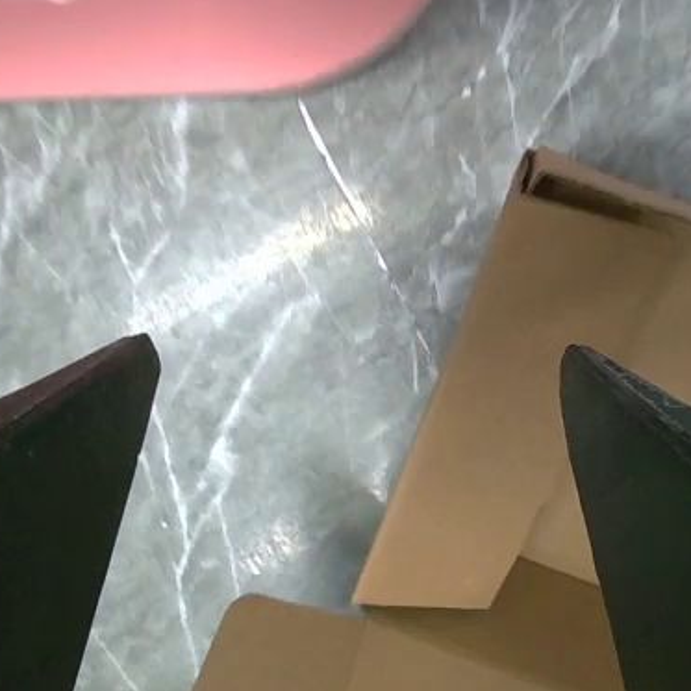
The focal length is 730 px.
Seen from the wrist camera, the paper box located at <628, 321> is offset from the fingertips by 8.3 cm to the right.
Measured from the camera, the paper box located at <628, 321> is 23.2 cm away.
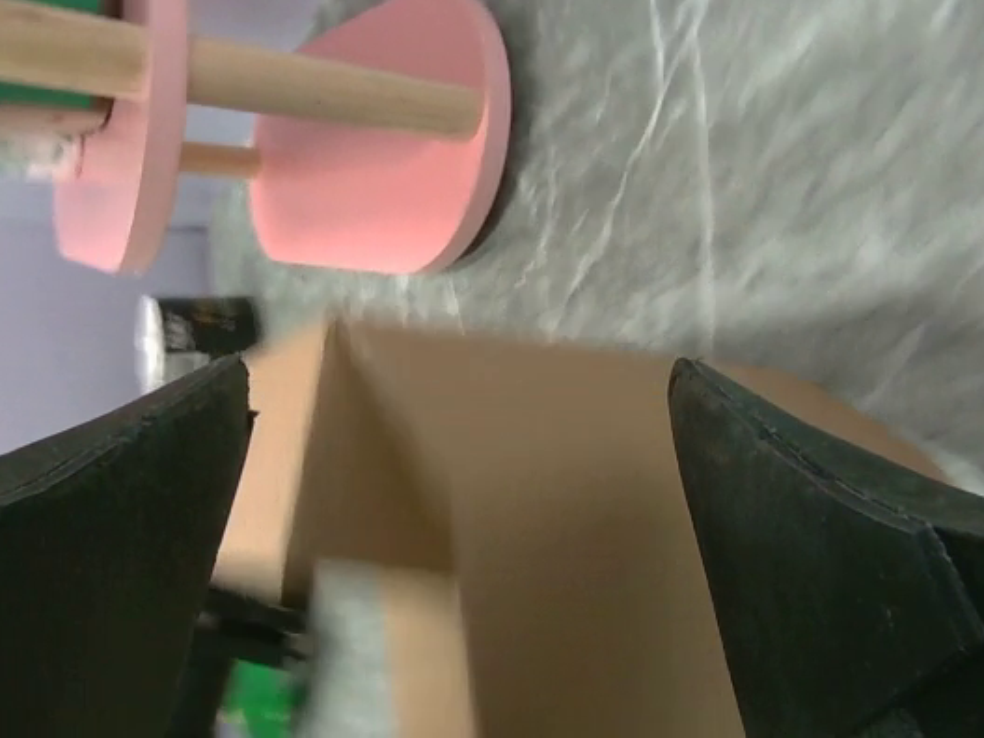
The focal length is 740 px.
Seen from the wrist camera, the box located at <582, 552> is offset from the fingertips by 2.6 cm to the right.
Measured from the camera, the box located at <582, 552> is 15.1 cm away.
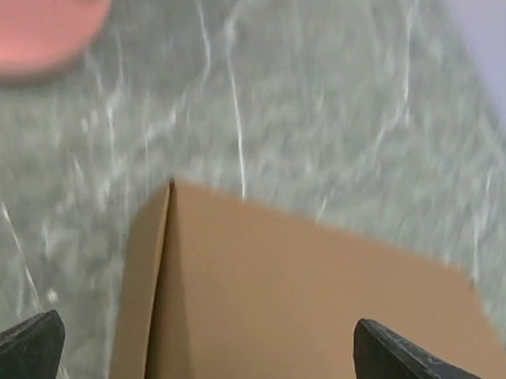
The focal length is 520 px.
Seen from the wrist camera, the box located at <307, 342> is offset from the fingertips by 5.0 cm to the right.
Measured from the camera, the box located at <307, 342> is 28.6 cm away.
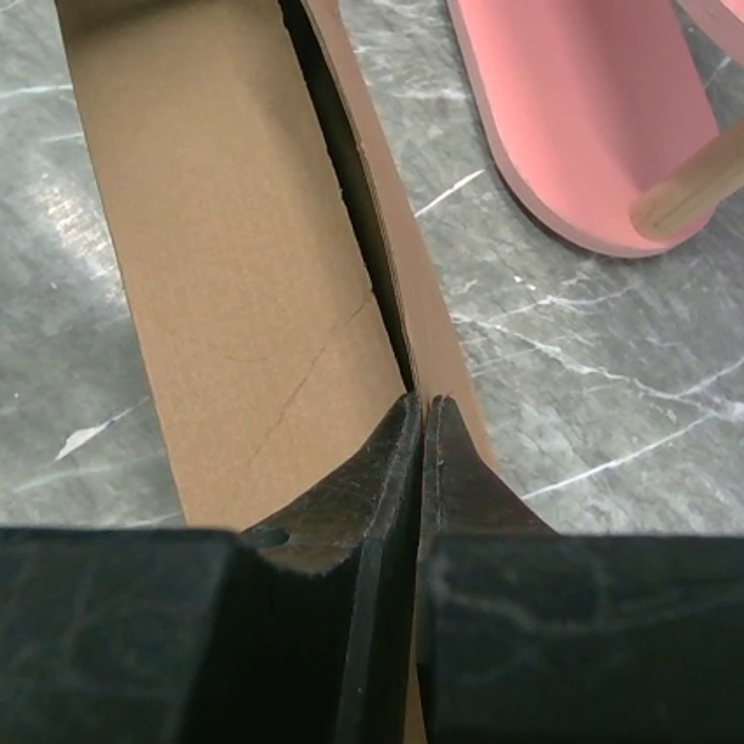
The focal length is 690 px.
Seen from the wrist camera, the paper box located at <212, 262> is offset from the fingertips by 5.7 cm to the left.
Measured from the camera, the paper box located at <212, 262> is 17.9 cm away.
